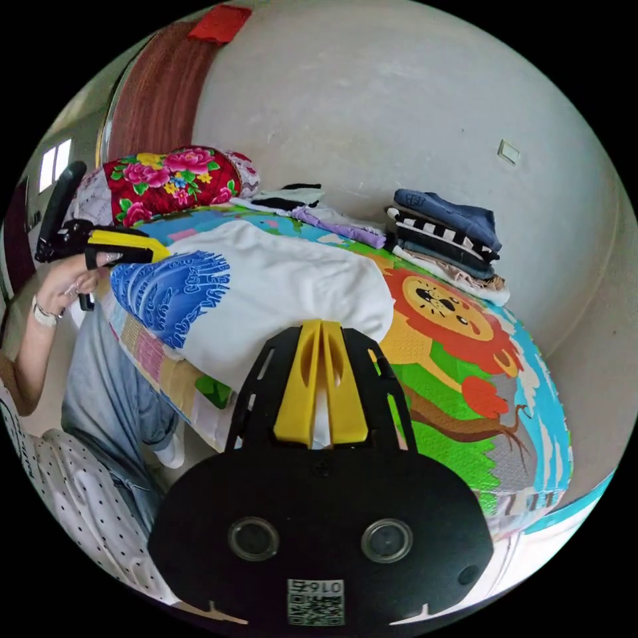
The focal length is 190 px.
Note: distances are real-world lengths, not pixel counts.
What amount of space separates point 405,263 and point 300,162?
40.13 inches

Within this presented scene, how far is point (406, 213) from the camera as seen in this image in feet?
2.117

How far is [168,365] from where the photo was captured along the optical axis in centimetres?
22.6

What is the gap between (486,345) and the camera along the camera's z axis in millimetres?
352

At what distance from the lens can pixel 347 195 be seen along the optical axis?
1014 mm

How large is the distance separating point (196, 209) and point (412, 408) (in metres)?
1.200

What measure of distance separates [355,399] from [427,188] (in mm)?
1246

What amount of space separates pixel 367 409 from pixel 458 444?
0.228 metres

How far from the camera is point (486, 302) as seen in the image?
61.8 cm

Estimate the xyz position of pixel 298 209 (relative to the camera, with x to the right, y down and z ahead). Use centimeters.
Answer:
(-11.4, -58.6, 83.2)

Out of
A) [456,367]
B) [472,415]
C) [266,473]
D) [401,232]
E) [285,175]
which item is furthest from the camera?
[285,175]

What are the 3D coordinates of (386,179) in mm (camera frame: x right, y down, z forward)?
(385, -860, 868)

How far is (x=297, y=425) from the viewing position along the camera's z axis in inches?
2.42

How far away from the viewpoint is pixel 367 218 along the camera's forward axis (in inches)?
41.61

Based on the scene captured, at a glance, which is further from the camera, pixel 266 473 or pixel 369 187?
pixel 369 187

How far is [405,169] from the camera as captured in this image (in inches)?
30.97

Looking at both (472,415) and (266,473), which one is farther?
(472,415)

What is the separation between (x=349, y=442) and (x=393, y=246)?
32.70 inches

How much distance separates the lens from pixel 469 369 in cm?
27.9

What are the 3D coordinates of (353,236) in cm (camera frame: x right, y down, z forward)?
(13.6, -37.9, 74.2)

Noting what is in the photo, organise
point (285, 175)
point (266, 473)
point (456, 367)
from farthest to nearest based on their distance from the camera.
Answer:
point (285, 175) → point (456, 367) → point (266, 473)

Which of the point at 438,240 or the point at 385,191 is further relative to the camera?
the point at 385,191

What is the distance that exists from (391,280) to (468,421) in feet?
1.321
